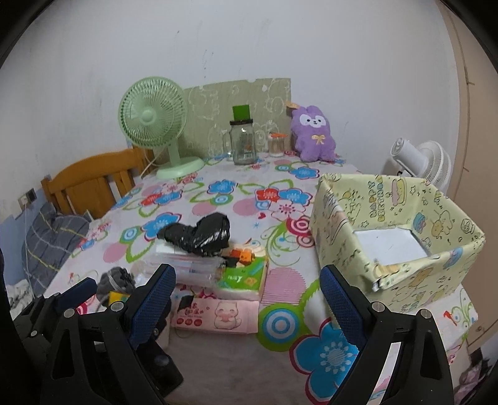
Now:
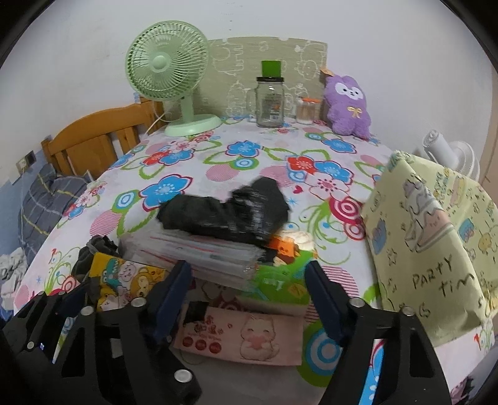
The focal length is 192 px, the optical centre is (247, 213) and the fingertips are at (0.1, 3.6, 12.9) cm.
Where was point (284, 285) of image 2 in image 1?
[242, 278]
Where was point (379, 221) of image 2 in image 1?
[317, 229]
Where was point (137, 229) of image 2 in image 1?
[142, 255]
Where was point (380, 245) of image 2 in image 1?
[319, 248]
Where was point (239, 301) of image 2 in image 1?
[215, 293]
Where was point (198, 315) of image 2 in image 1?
[187, 303]
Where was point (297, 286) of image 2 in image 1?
[251, 279]
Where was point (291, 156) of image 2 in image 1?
[259, 189]
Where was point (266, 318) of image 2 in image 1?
[232, 302]
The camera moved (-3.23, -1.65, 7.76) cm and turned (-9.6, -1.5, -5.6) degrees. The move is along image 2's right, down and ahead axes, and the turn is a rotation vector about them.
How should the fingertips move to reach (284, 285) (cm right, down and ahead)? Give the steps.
Match in image 1: (242, 278)
Lens distortion: small
Corrected for the turn = (242, 278) rotated by (9.6, 1.5, 5.6) degrees = (243, 243)
Disparity in y = 243 − 285 = -42 px
Pixels from centre = 243 − 213 = 30 px
Depth = (focal length × move down − pixels from centre × move ahead) / disparity = (192 × (-1.65) − 30 × 7.76) / (-42) = (-316.8 − 232.8) / (-42) = -549.6 / (-42) = 13.1 cm
Right of the camera ≈ 2.7 cm
Down from the camera ≈ 5.2 cm
Offset = (right, down, depth) − fingertips = (2.7, 5.2, 13.1) − (0.1, 3.6, 12.9) = (2.6, 1.6, 0.2) cm
Between the fingers? maybe
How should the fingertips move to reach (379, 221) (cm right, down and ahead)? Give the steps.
Match in image 1: (317, 229)
Lens distortion: too large to triangulate
Depth ≈ 15.1 cm
Right of the camera ≈ 12.6 cm
Down from the camera ≈ 0.7 cm
Offset = (right, down, depth) − fingertips = (12.6, 0.7, 15.1) − (0.1, 3.6, 12.9) = (12.5, -2.9, 2.2) cm
Between the fingers? no
